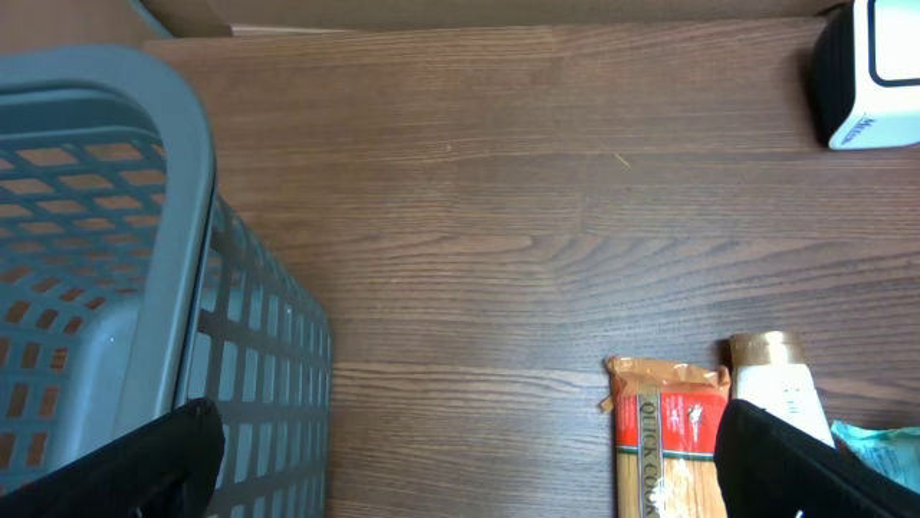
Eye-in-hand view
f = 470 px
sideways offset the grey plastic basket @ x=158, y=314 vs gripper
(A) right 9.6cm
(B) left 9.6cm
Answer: (B) left 9.6cm
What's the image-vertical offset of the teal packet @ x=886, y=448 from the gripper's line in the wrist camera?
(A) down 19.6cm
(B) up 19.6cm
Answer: (A) down 19.6cm
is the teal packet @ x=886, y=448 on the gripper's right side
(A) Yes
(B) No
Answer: (A) Yes
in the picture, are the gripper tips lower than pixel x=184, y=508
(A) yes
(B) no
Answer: (B) no
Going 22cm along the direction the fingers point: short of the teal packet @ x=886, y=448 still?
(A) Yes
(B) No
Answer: (B) No
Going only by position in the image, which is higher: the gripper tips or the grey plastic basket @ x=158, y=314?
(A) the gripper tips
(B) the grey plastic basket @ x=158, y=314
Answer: (B) the grey plastic basket @ x=158, y=314
